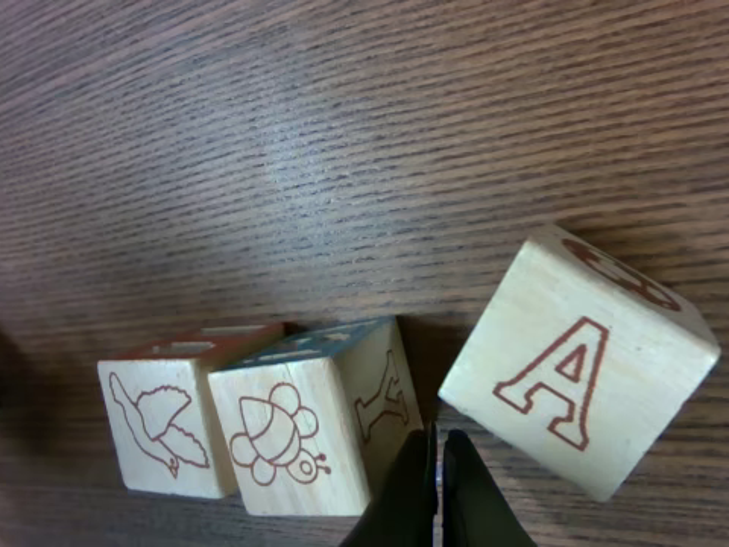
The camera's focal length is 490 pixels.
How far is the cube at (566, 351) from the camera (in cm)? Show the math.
Actual size ≈ 3.0 cm
Opposite edges: (489, 302), (672, 419)
Apparent size = √((672 − 489)² + (419 − 302)²) = 217 px
Depth = focal length × actual size / apparent size = 490 × 3.0 / 217 = 6.8 cm
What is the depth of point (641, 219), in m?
0.09
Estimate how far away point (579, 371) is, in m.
0.07
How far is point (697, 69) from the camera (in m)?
0.09
